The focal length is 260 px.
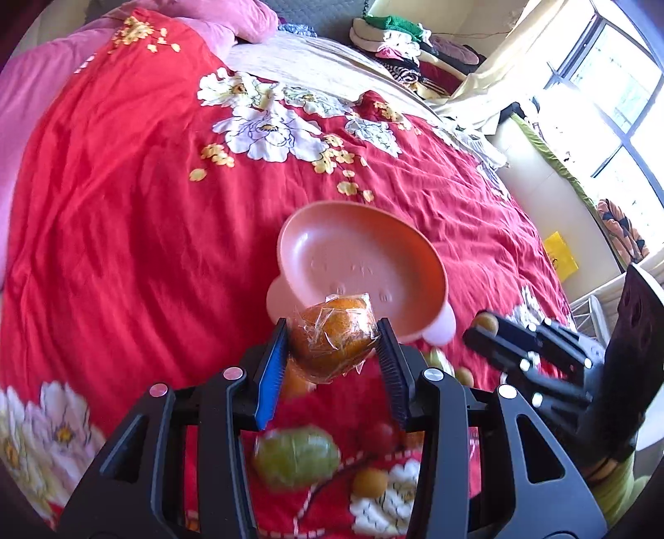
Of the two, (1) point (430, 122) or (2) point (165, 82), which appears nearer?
(2) point (165, 82)

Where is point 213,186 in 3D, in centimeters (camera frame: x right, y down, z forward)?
(-10.8, -7.3, 21.0)

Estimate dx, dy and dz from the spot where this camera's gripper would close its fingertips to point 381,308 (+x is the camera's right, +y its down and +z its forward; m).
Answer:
(0.043, 0.002, 0.086)

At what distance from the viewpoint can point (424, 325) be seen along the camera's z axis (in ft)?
0.650

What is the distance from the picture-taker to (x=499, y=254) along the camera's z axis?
1.127 feet

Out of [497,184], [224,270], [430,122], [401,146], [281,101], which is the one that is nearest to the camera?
[224,270]

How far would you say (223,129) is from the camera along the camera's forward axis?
26.2 cm

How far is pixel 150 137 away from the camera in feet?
0.724

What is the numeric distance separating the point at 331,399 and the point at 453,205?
322 mm

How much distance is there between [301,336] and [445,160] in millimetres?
494

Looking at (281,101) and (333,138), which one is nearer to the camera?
(333,138)

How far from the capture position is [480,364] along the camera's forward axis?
0.715 ft

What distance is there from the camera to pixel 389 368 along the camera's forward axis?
9.0 cm

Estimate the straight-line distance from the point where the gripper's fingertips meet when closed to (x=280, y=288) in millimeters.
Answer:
57

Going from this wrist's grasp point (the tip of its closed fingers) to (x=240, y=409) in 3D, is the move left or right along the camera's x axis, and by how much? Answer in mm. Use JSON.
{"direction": "left", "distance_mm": 28}

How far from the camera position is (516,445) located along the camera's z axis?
0.041 metres

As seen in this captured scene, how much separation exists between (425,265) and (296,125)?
0.253 meters

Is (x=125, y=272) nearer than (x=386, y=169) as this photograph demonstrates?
Yes

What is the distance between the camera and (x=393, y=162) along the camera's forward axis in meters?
0.352

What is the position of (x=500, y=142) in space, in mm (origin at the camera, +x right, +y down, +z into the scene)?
(1275, -933, 1455)

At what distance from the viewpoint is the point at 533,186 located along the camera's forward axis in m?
1.294

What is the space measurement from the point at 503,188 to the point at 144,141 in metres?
0.710

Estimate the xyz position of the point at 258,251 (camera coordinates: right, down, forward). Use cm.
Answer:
(-5.8, -1.1, 19.8)

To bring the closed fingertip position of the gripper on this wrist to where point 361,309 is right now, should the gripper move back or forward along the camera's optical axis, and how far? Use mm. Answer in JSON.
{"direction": "back", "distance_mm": 20}

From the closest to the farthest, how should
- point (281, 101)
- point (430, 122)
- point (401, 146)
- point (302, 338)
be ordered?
point (302, 338) < point (281, 101) < point (401, 146) < point (430, 122)

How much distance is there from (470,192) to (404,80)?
133.3 cm
